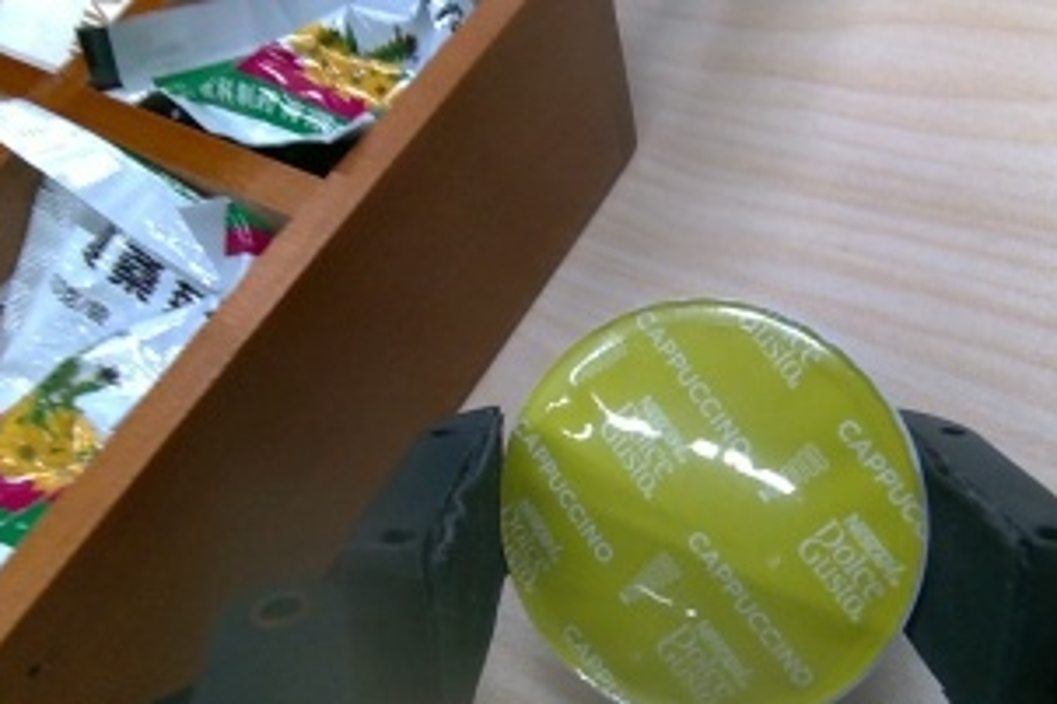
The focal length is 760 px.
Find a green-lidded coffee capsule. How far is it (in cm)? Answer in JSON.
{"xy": [715, 492], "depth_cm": 8.3}
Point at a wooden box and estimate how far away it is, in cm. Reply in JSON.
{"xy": [351, 341], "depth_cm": 11.3}
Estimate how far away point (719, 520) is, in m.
0.08
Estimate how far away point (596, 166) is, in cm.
15.6
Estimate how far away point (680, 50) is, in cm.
18.0
